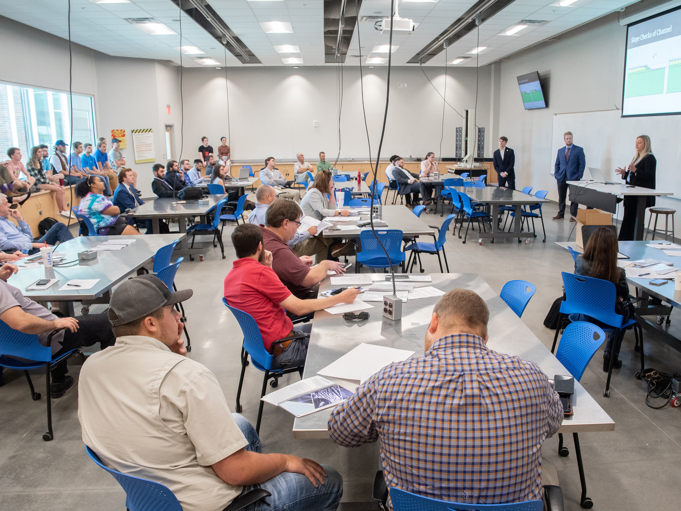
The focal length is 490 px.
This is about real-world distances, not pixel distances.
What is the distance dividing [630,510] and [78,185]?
250 inches

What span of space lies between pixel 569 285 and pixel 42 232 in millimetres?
6974

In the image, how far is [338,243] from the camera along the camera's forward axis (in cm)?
554

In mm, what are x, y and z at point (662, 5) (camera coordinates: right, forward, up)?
(5245, 7930, 4060)

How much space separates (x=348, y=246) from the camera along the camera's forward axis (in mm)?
5503

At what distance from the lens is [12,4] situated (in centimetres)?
803

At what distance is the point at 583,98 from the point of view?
10.7m

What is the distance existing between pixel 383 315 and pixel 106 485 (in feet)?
5.47

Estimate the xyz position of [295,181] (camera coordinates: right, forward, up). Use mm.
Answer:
(-1174, 12789, 1916)

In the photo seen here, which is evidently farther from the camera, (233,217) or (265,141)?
(265,141)

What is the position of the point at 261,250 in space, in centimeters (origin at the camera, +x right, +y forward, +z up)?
(-47, 293, 3)

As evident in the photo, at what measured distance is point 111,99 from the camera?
13.4 meters

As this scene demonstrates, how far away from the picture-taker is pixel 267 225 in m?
3.67

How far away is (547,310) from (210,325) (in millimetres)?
3310

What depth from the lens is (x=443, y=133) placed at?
1686 cm

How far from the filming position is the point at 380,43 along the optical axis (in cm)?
1199

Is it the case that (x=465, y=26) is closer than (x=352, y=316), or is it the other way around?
(x=352, y=316)

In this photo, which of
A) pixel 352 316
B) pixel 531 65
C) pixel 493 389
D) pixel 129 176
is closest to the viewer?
pixel 493 389

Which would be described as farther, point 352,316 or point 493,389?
point 352,316

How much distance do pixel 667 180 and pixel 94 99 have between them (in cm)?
1323

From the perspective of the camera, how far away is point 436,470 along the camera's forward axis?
4.46ft

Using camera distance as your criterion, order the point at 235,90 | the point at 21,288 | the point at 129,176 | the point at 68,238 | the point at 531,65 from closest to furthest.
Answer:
the point at 21,288 < the point at 68,238 < the point at 129,176 < the point at 531,65 < the point at 235,90

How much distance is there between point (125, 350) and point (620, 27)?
10.7 meters
